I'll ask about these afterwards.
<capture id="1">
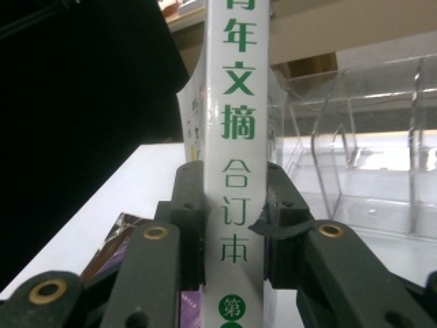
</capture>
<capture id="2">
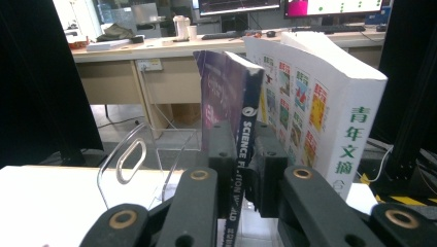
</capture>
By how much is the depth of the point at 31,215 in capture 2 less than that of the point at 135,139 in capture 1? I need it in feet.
4.5
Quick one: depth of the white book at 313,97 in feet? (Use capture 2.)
0.5
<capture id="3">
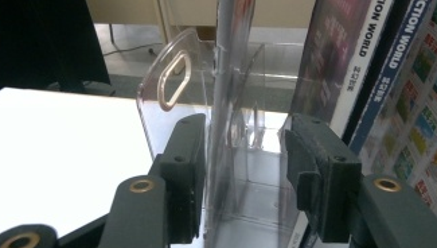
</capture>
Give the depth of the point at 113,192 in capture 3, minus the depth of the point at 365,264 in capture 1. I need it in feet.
0.9
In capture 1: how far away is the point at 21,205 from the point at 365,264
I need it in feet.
4.7
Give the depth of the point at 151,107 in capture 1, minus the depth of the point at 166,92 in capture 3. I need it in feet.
4.8
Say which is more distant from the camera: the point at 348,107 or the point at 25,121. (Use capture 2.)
point at 25,121
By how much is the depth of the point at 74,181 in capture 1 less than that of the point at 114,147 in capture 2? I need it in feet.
1.3
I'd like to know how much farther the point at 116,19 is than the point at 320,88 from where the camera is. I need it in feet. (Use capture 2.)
14.2
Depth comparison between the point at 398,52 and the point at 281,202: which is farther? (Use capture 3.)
point at 281,202
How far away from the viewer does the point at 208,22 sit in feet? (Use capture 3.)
5.2
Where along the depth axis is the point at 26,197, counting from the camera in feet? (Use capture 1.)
4.0
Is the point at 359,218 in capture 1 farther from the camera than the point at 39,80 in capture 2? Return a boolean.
False
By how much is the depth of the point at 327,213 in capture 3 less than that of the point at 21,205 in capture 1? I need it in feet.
3.7
